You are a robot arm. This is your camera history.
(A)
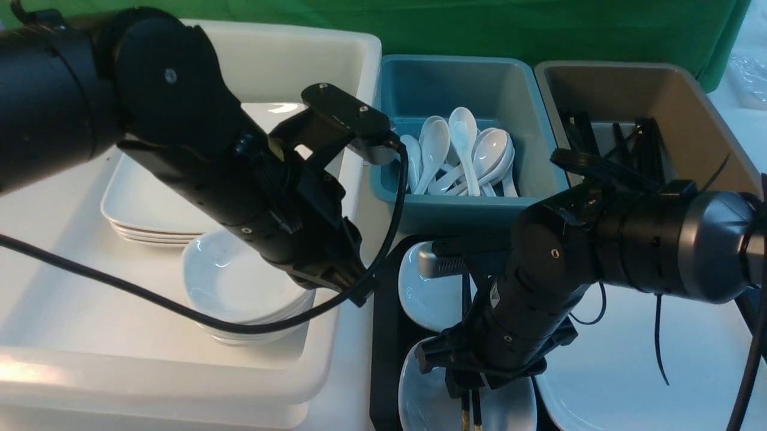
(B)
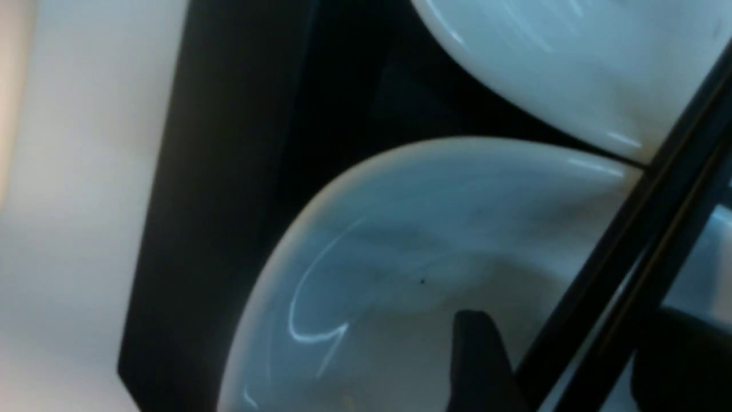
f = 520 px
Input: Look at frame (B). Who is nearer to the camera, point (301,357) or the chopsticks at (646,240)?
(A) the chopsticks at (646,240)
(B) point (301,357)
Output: A
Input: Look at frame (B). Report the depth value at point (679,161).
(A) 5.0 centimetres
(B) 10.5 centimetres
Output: B
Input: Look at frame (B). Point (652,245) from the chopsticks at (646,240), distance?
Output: 0.2 centimetres
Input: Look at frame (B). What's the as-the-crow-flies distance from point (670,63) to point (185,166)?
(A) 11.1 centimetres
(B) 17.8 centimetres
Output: A
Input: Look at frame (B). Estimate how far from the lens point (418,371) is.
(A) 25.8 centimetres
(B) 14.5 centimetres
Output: B
